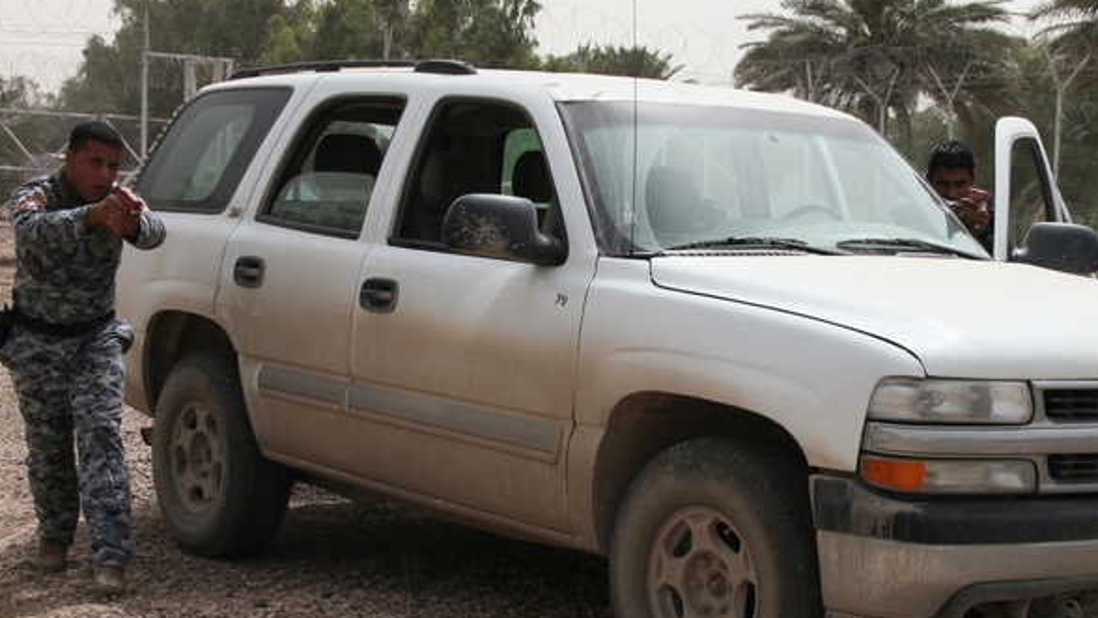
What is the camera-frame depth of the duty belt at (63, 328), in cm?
600.4
